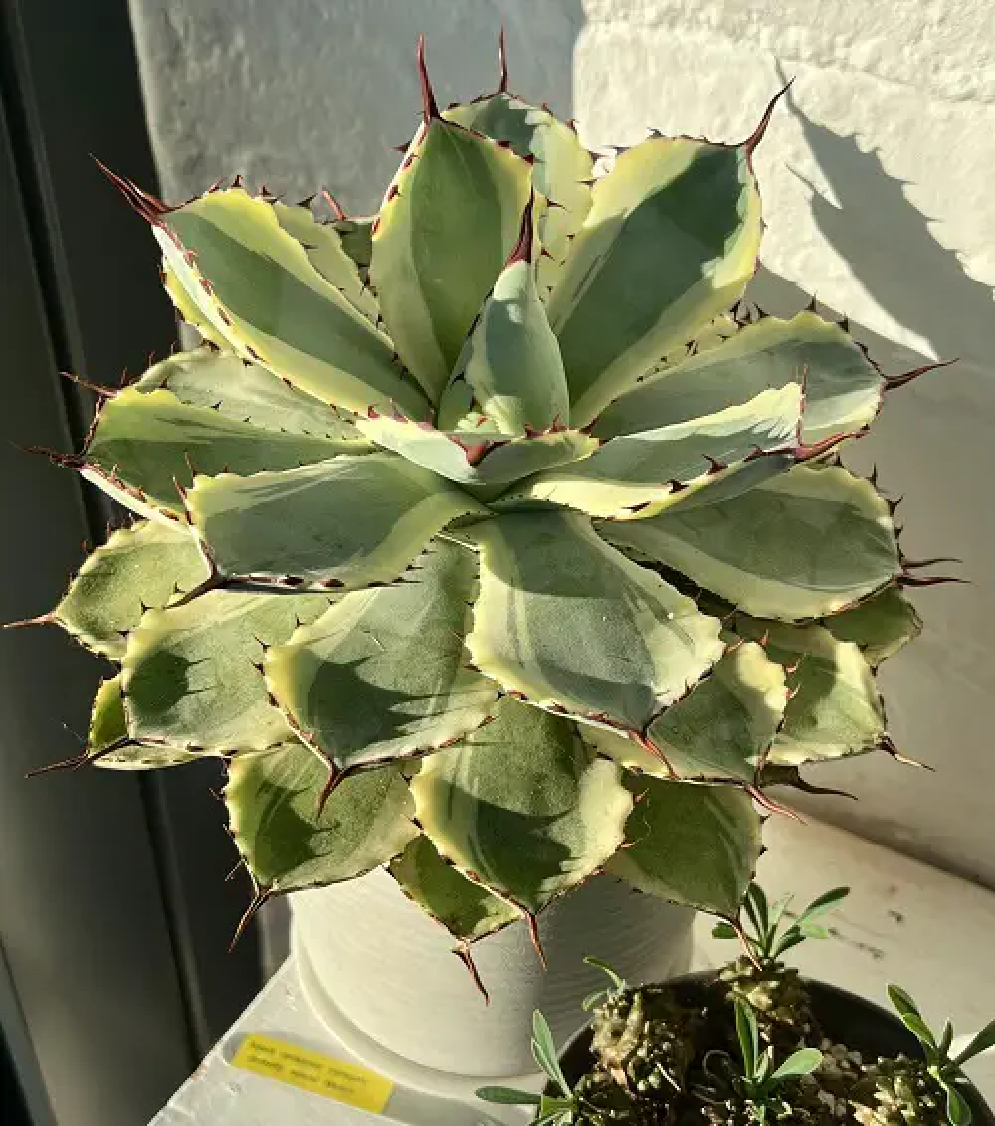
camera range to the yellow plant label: 62 cm.
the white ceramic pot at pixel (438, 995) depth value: 57 cm.
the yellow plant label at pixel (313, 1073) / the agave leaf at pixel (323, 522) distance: 23 cm.
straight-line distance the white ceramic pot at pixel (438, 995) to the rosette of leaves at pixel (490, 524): 15 cm.
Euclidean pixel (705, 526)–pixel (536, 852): 10 cm.
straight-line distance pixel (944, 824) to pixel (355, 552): 29 cm.
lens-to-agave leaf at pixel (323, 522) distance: 48 cm.
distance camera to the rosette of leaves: 51 cm.
